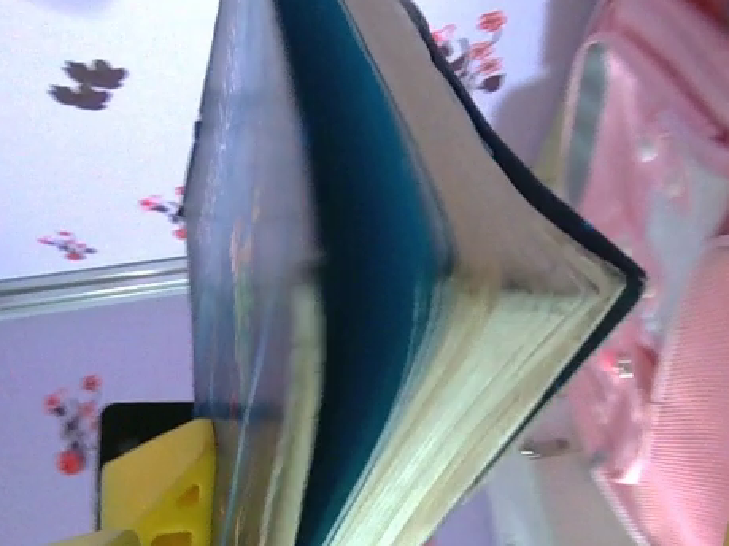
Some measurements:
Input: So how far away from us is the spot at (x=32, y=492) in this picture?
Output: about 71.6 cm
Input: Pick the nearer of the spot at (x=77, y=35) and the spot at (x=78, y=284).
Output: the spot at (x=77, y=35)
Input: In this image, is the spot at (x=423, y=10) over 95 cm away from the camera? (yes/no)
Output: no
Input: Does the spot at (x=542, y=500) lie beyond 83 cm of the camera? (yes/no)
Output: no
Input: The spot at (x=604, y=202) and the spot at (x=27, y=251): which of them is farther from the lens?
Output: the spot at (x=27, y=251)
